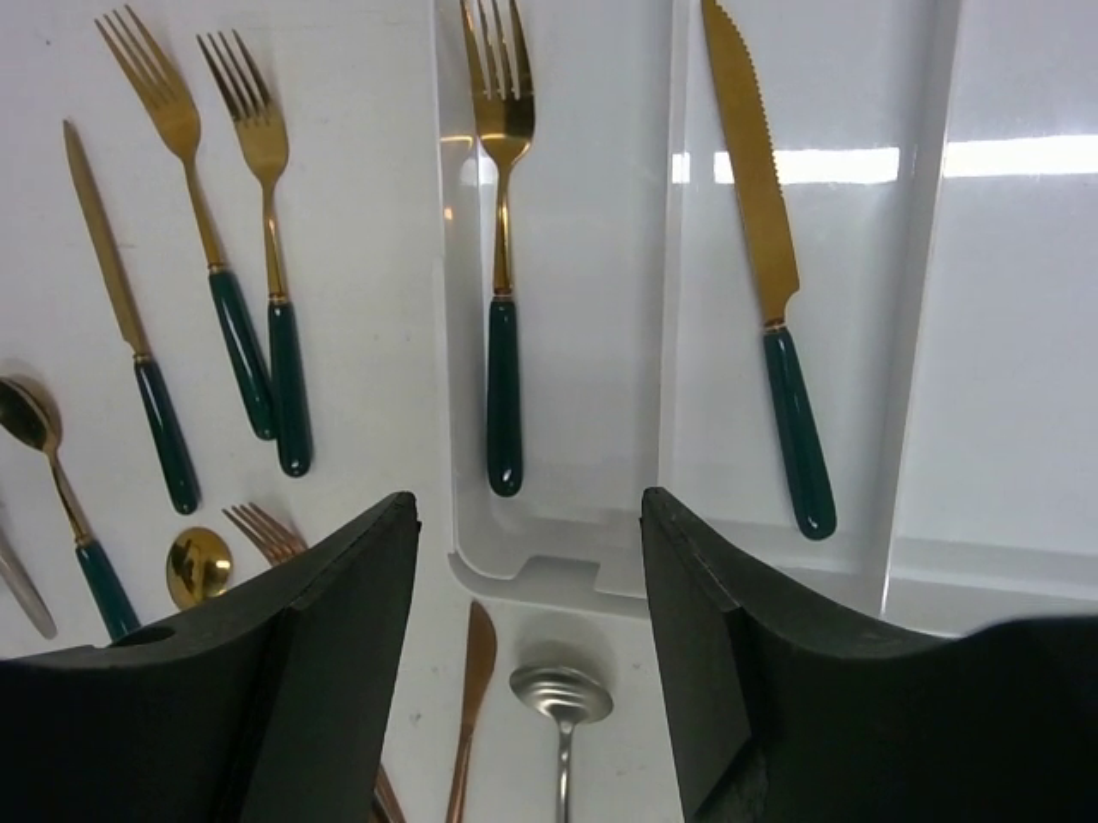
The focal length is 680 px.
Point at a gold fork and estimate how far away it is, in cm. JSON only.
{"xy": [258, 115], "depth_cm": 28.5}
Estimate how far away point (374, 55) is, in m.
0.269
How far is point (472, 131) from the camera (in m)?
0.258
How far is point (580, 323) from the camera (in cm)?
27.1
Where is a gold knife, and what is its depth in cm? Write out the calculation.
Pixel: (764, 215)
Endpoints: (753, 271), (795, 263)
Size in pixels = √((795 − 753)² + (271 − 263)²) = 43 px
Actual size ≈ 1.5 cm
Depth = focal length × actual size / size in pixels = 680 × 1.5 / 43 = 23.7 cm
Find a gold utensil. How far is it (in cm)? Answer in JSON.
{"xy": [505, 98], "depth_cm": 25.1}
